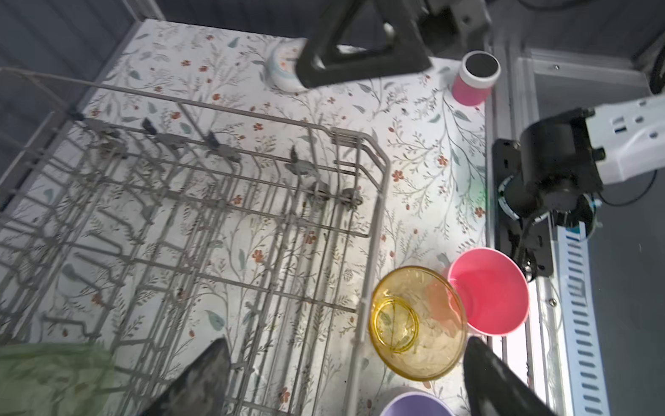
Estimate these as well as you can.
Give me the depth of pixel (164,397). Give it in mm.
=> 73
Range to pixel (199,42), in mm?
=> 570
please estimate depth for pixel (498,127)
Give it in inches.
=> 18.2
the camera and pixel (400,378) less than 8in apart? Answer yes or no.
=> No.
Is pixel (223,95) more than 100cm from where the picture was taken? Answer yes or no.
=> No.
